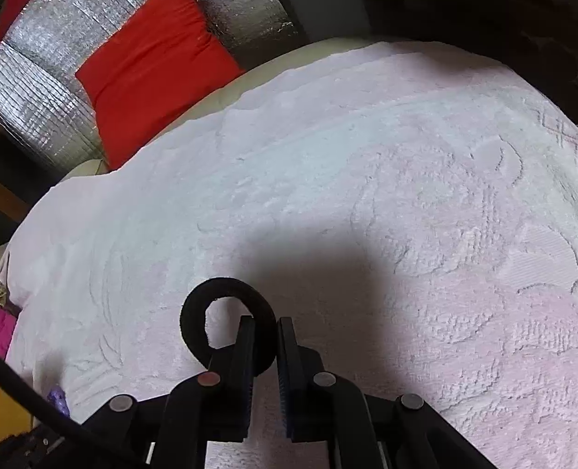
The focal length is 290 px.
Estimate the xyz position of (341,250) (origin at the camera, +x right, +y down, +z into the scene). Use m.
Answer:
(0.031, 0.009, 0.165)

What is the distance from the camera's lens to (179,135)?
393 millimetres

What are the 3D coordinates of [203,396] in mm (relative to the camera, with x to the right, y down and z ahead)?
(-23, 45, 68)

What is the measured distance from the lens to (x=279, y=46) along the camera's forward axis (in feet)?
2.317

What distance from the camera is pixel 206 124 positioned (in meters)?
0.367

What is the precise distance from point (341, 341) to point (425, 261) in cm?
6.1

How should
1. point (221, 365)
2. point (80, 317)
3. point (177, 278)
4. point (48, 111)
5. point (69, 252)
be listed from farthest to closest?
point (48, 111)
point (69, 252)
point (80, 317)
point (177, 278)
point (221, 365)

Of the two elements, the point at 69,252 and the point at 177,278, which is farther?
the point at 69,252

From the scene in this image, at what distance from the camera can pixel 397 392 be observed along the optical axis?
0.361ft

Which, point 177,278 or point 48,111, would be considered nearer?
point 177,278

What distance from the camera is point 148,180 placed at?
343 mm

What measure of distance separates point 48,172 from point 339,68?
1125mm

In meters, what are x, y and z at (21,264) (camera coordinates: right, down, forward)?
(-0.672, 0.066, 0.479)

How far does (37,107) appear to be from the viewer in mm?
609

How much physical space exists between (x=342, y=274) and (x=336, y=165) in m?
0.087

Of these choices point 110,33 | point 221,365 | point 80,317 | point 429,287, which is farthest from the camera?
point 110,33

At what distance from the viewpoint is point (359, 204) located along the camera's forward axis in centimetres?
17.7

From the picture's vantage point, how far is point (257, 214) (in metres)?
0.210

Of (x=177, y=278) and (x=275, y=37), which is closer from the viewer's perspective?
(x=177, y=278)

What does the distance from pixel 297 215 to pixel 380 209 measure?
0.057 meters

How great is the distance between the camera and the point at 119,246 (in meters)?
0.288

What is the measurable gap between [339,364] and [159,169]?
1.072 feet

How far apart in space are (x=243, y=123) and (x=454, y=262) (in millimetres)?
251
